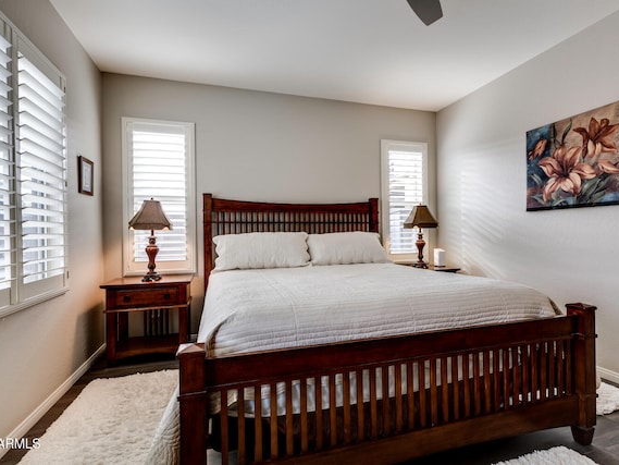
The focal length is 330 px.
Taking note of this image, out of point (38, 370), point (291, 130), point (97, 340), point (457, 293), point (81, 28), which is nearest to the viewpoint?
point (457, 293)

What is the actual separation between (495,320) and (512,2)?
217 centimetres

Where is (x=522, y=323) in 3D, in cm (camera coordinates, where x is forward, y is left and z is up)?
(164, -107, -46)

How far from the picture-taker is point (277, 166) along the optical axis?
3737 mm

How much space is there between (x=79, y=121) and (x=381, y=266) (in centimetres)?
284

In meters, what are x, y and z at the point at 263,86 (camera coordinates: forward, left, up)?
(3.56, 0.50, 1.59)

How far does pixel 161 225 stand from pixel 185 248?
0.55 metres

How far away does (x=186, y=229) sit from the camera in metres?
3.42

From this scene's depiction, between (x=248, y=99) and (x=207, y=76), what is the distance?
19.3 inches

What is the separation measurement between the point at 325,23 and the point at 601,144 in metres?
2.27

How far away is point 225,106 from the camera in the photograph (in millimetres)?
3568

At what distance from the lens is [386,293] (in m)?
1.65

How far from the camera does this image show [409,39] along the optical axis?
2712 mm

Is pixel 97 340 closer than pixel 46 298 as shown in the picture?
No

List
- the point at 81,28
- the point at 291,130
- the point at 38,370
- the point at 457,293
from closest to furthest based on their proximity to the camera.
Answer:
the point at 457,293
the point at 38,370
the point at 81,28
the point at 291,130

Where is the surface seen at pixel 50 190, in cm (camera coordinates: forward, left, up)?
(216, 172, 28)

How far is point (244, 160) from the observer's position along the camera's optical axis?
362 centimetres

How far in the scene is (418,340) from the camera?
4.79ft

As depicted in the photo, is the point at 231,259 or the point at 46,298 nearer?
the point at 46,298

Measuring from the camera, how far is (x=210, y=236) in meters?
3.42

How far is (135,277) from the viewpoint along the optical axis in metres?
3.25

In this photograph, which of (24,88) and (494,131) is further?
(494,131)

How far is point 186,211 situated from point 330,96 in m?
2.11
